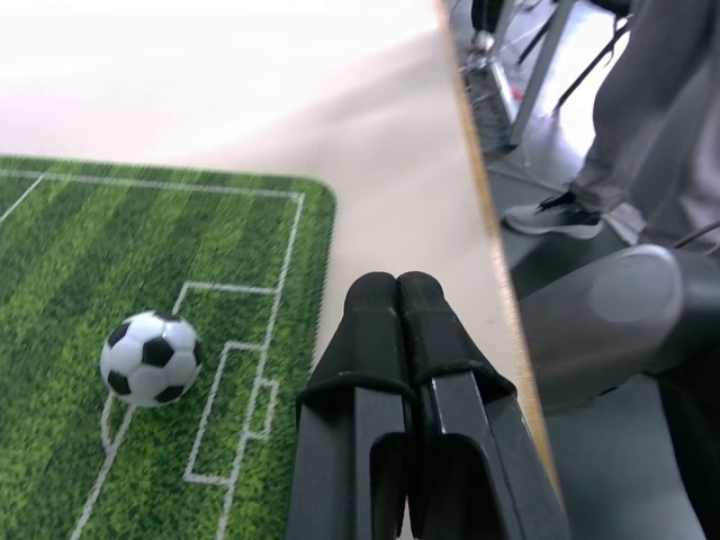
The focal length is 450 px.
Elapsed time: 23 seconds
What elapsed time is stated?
The stated elapsed time is 23 seconds.
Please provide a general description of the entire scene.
A black and white soccer ball rests on a green mat printed with white pitch markings, which lies on a pale tabletop. A closed black gripper extends into the view from the bottom. Beyond the edge of the table, a grey robot-like part, a person's leg and shoe, and some furniture legs are visible above a grey floor.
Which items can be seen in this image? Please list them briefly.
Soccer ball, green pitch mat, table, black gripper, person's leg and shoe.
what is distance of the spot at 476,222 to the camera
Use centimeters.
Depth: 17.3 cm.
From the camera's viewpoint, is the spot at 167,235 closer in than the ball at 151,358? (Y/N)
N
